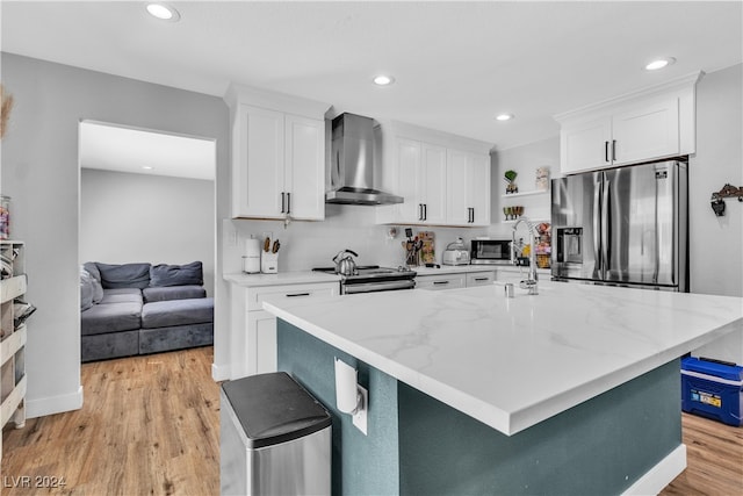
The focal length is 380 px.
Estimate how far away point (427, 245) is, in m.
4.561
